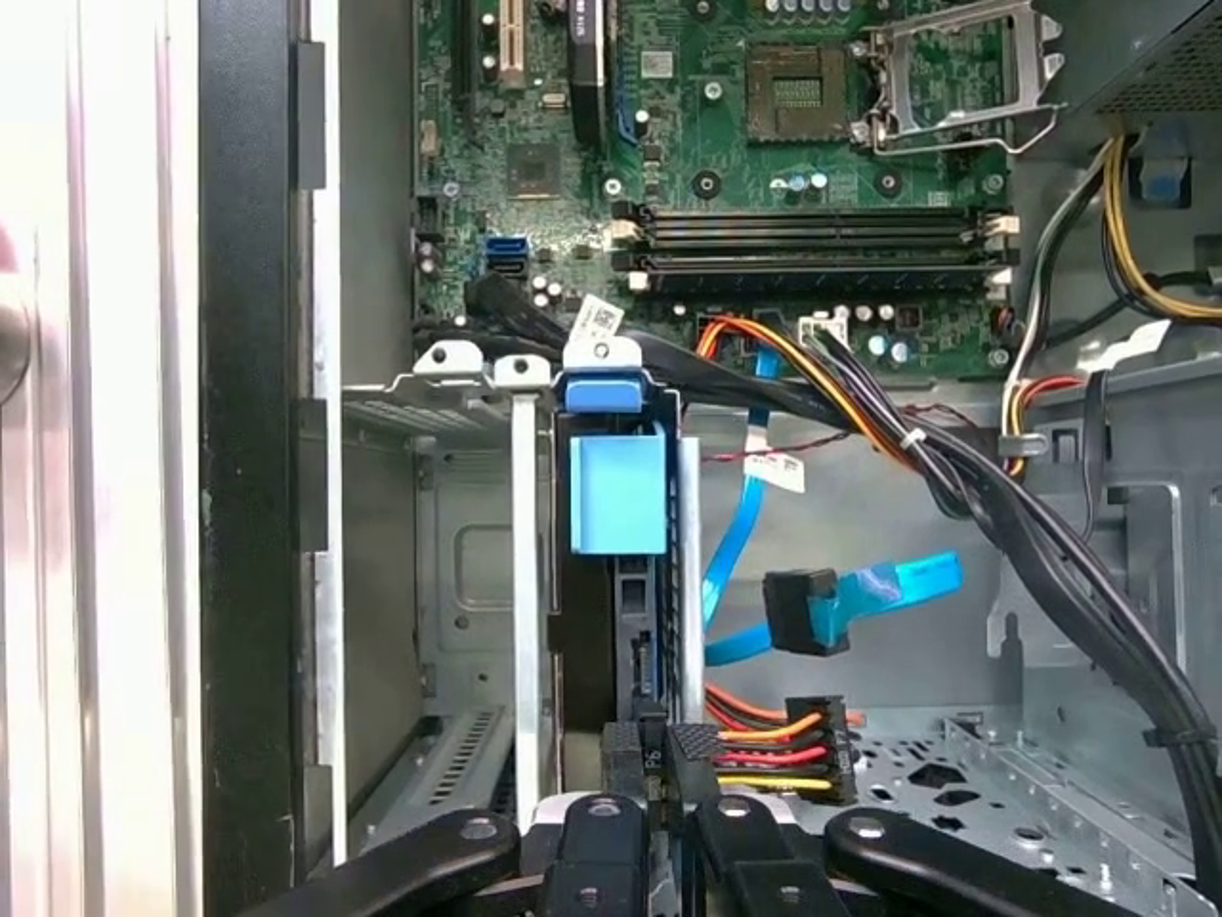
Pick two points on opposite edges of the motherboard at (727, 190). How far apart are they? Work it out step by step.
Actual size ≈ 24.3 cm
Opposite edges: (419, 190), (1009, 190)
Apparent size = 1009 - 419 = 590 px
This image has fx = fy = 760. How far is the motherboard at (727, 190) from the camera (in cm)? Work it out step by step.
Depth = focal length × actual size / apparent size = 760 × 24.3 / 590 = 31.3 cm
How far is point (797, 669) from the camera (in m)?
0.323
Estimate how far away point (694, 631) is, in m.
0.179
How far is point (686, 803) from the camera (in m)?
0.123
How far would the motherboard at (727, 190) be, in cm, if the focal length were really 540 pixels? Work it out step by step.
Depth = focal length × actual size / apparent size = 540 × 24.3 / 590 = 22.2 cm
